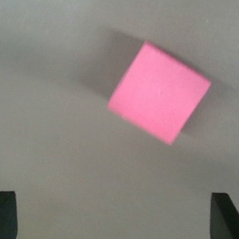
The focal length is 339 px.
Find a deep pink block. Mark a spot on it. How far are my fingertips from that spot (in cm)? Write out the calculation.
Where the fingertips would meet: pixel (113, 212), depth ≈ 16.4 cm
Deep pink block: pixel (159, 92), depth ≈ 26.2 cm
Ahead = object depth - fingertip depth = 26.2 - 16.4 = 9.8 cm
Right of the fingertips ≈ 2.9 cm
Down from the fingertips ≈ -5.7 cm
Distance = √(ahead² + right² + down²) = √(9.8² + 2.9² + (-5.7)²) = 11.7 cm
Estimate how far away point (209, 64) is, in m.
0.316
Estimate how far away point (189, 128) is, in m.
0.328
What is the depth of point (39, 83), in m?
0.325
